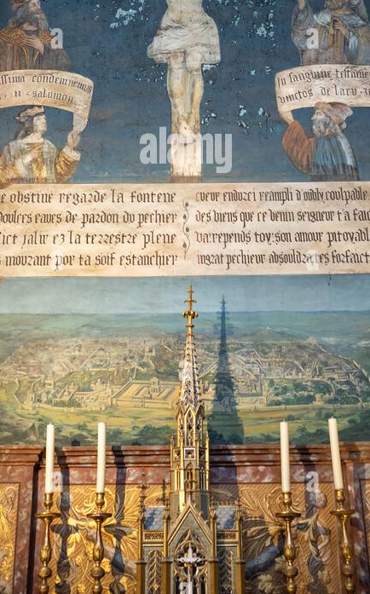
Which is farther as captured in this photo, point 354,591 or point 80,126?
point 80,126

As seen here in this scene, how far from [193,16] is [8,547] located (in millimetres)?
4748

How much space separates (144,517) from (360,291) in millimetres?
2346

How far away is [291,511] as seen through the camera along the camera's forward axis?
6.56 metres

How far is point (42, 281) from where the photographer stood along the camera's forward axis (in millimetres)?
7790

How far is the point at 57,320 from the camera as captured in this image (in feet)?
25.1

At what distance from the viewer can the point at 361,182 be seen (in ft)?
26.5

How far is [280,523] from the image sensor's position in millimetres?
6872

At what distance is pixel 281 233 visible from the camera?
7.90 metres

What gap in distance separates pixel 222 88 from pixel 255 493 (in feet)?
11.3

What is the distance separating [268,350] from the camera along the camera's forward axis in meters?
7.53

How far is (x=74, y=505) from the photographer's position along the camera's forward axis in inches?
274

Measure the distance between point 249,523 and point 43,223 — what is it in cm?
281

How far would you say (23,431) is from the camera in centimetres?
729

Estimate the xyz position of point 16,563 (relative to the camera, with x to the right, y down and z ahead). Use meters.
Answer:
(-1.10, 1.72, 6.77)

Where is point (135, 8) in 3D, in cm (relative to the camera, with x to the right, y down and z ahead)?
(-45, -259, 883)

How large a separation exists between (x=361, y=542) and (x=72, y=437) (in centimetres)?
210

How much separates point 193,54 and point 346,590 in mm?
4536

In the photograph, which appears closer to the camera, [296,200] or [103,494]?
[103,494]

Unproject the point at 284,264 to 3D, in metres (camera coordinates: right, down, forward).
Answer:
(0.77, -0.25, 7.80)

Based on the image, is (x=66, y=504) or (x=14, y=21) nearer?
(x=66, y=504)
